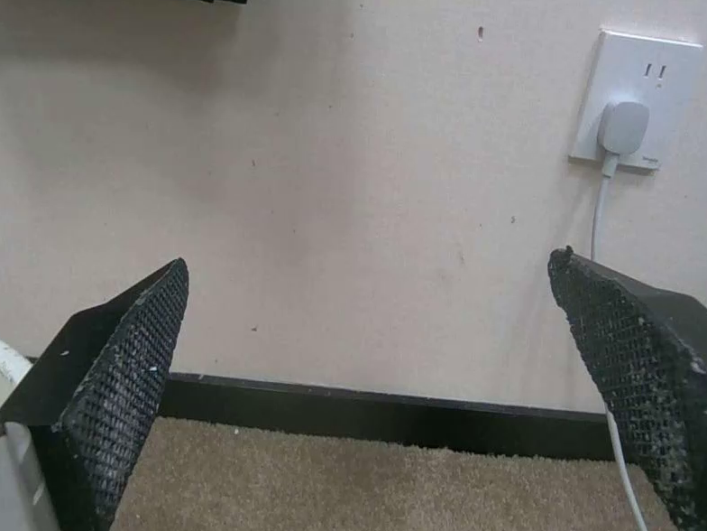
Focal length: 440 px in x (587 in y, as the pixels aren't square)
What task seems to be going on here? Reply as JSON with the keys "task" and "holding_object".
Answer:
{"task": "unclear; the open gripper is facing a wall near a plugged-in cable", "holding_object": false}
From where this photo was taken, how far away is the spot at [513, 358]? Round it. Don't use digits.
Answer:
twenty-two inches
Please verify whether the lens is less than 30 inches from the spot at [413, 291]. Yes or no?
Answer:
yes
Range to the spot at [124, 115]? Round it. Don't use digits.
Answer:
seventeen inches
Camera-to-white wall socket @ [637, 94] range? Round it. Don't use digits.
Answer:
sixteen inches
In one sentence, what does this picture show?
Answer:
Two dark, textured gripper fingers are held open in front of a pale wall above a carpeted floor, with a plug in a socket on the right.
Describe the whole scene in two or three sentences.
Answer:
A gripper with two black, rough-textured fingers is open in front of a pale, slightly marked wall. A dark baseboard runs along the bottom of the wall above a brownish carpet. On the right, a white plug sits in a white wall socket, and its cable hangs down behind the right finger to the floor.
